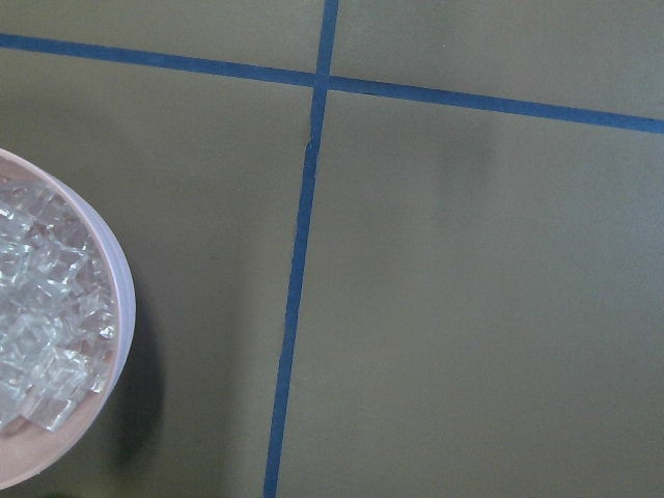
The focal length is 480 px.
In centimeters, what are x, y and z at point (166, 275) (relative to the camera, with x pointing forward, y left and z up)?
(35.8, 12.4, -2.1)

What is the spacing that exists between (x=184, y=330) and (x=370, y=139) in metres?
0.200

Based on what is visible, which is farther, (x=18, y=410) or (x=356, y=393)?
(x=356, y=393)

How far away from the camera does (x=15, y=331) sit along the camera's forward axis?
0.973ft

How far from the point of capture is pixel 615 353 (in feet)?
1.202

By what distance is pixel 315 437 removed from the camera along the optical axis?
0.367 metres

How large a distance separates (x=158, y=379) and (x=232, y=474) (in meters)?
0.093

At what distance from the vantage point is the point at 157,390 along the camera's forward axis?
363 millimetres

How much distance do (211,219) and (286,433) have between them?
17.2 cm

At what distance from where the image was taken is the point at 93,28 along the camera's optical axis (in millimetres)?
348

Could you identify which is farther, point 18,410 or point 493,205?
point 493,205

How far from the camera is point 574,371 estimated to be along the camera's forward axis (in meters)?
0.367

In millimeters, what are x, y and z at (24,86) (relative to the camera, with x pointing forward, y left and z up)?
(349, 226, 118)

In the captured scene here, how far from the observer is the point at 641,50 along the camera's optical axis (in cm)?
35.4

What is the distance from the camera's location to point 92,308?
0.304 metres

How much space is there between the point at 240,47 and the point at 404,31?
0.120m

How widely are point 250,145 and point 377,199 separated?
0.102 meters

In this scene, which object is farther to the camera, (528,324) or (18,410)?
(528,324)

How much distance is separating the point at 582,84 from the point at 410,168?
0.142 m

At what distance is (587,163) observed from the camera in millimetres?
358

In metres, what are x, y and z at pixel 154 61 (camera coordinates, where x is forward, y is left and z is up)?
(0.350, 0.131, 0.136)
